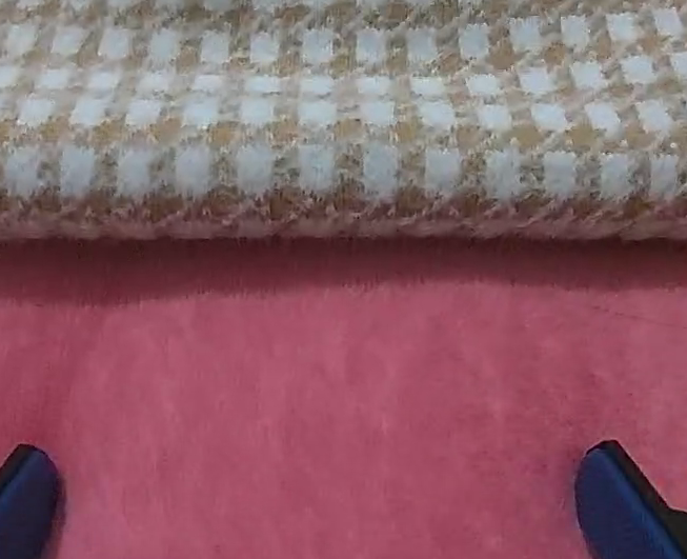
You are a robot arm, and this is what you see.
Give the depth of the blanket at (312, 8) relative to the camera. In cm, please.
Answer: 13 centimetres.
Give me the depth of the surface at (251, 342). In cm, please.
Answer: 11 centimetres.
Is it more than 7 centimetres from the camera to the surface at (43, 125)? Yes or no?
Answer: Yes.
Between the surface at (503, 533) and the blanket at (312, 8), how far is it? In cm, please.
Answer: 11 centimetres.
